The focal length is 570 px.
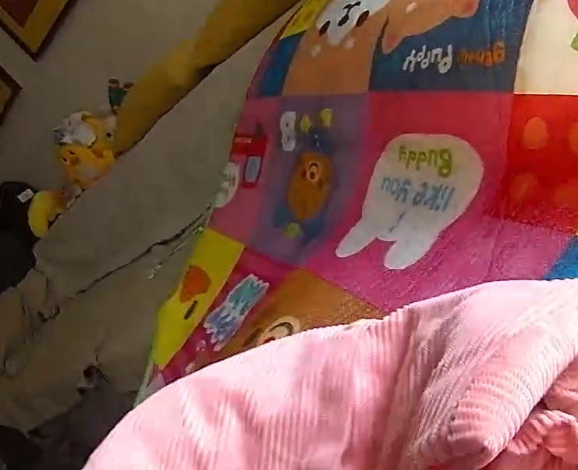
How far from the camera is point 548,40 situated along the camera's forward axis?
0.37m

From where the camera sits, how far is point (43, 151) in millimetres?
2244

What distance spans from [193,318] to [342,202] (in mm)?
285

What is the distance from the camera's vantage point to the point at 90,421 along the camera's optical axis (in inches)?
54.28

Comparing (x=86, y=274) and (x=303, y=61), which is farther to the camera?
(x=86, y=274)

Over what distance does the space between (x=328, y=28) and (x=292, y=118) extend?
120mm

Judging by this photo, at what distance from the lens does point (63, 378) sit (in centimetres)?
140.5

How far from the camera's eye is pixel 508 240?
35.9 centimetres

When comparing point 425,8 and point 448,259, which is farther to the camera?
point 425,8

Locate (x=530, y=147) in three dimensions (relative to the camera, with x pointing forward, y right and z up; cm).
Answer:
(37.9, 16.6, 6.5)

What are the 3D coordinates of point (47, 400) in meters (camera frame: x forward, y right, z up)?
(1.564, -0.718, -0.470)

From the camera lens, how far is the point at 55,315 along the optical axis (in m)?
2.11

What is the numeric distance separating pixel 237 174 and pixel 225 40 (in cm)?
67.7

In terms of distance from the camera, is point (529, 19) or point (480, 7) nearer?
point (529, 19)

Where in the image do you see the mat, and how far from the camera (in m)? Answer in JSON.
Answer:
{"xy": [566, 157], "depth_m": 0.346}

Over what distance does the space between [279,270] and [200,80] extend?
1.01 m

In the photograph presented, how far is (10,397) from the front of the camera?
5.859 feet

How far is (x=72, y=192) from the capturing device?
210.3cm
